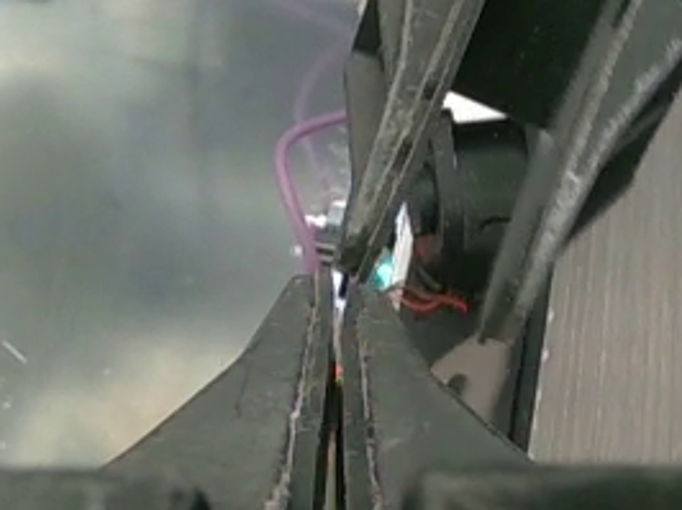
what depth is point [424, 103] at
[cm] 19.8 cm.
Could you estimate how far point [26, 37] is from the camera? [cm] 77.9 cm.
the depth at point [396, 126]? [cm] 19.8 cm.
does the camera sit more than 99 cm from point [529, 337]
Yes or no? No.
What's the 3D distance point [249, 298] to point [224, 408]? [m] 0.529 m.
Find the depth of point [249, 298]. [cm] 62.2 cm.
